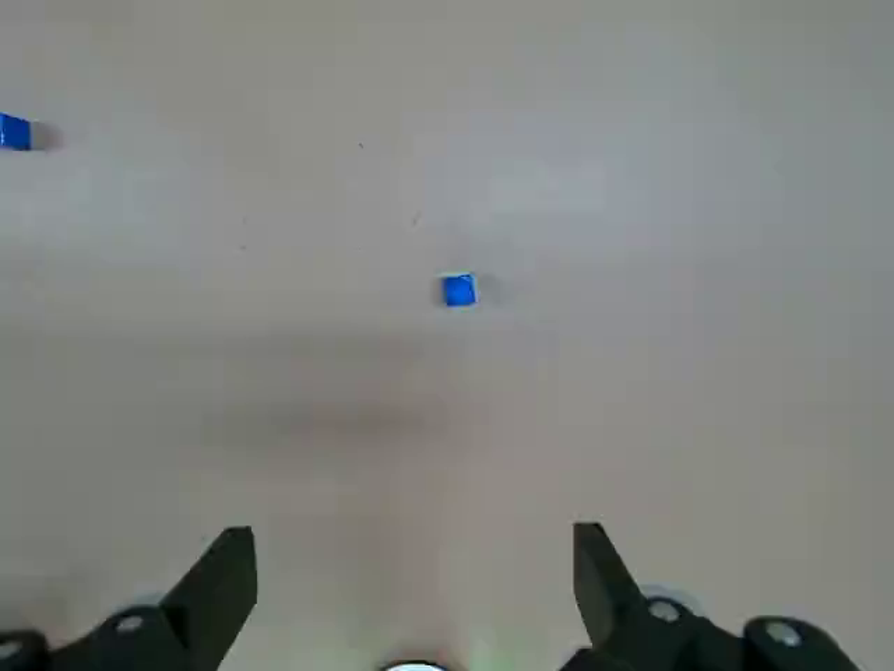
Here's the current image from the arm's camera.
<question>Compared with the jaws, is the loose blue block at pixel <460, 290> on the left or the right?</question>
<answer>Right!</answer>
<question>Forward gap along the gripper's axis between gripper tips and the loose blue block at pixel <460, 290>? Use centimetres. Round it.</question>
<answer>42 cm forward.</answer>
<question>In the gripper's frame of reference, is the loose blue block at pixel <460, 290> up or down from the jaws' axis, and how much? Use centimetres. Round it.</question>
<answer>You need 6 cm up.</answer>
